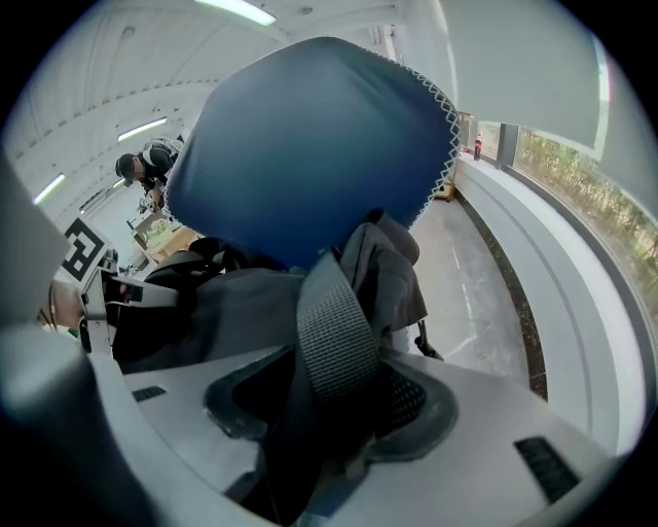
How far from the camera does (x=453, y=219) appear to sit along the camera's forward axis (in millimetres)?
976

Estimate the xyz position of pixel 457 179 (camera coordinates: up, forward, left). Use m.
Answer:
(0.805, 1.052, -1.158)

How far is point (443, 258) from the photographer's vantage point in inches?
30.75

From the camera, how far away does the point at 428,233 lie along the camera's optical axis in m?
0.951

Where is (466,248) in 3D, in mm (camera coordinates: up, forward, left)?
(125, 778, -856)

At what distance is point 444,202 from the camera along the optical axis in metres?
1.150

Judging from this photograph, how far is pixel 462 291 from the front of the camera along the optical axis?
0.626 m

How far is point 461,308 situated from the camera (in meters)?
0.581

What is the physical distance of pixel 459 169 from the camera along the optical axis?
0.969m

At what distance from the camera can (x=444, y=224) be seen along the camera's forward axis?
96.4 cm

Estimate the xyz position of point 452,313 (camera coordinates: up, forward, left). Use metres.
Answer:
(-0.205, 0.583, -0.565)

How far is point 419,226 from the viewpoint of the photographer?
101.9 centimetres
